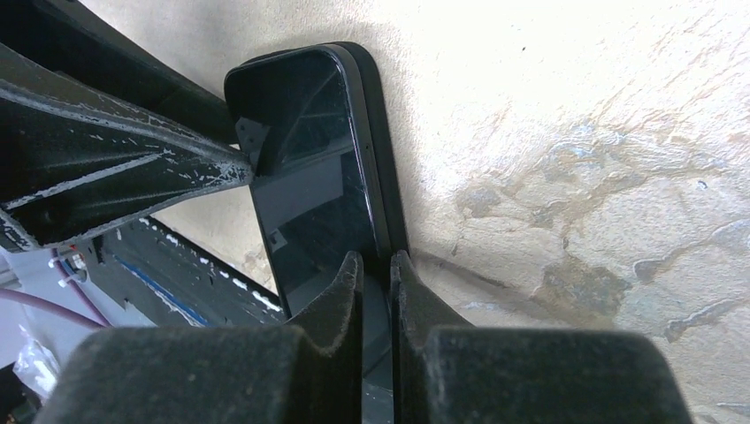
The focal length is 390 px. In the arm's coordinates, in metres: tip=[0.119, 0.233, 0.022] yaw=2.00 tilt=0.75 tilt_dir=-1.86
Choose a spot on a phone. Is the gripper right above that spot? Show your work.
Phone: at (303, 93)
Going straight down, the gripper lands at: (397, 242)
Offset right in the picture ≈ -0.031 m
Offset up in the picture ≈ 0.059 m
Picture right, in the arm's axes = (cos(yaw), sin(yaw)) = (cos(2.00), sin(2.00)) = (-0.416, 0.909)
Picture up, in the arm's axes = (-sin(yaw), cos(yaw)) = (-0.909, -0.416)
Move = offset right * picture right + offset up * picture up = -0.031 * (-0.416, 0.909) + 0.059 * (-0.909, -0.416) = (-0.041, -0.053) m
Goal = tip + move = (0.119, 0.233) + (-0.041, -0.053) = (0.078, 0.180) m
Distance to move = sqrt((-0.041)^2 + (-0.053)^2) = 0.067 m
Lined up (within 0.02 m)? 0.067 >= 0.02, so no
